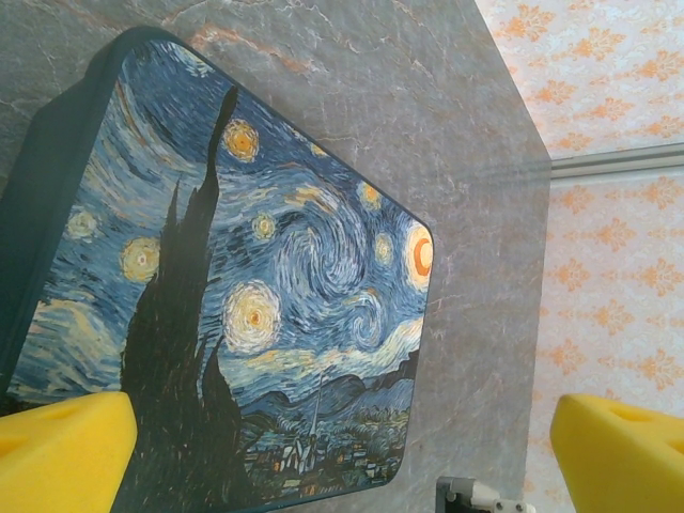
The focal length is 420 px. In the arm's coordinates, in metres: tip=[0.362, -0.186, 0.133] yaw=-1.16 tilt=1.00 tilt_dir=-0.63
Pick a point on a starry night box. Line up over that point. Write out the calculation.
Starry night box: pixel (200, 266)
Going straight down, the gripper lands at: (216, 378)
Error right in the picture ≈ -0.005 m
Error up in the picture ≈ 0.033 m
Picture right, in the arm's axes = (cos(yaw), sin(yaw)) = (cos(-1.16), sin(-1.16)) = (0.399, -0.917)
Picture up, in the arm's axes = (-sin(yaw), cos(yaw)) = (0.917, 0.399)
Move = error right · picture right + error up · picture up = -0.005 · (0.399, -0.917) + 0.033 · (0.917, 0.399) = (0.028, 0.018) m
Goal = tip + move = (0.362, -0.186) + (0.028, 0.018) = (0.390, -0.168) m
Length of the move = √(0.028² + 0.018²) = 0.033 m
Lined up already (within 0.02 m)? 0.033 ≥ 0.02, so no
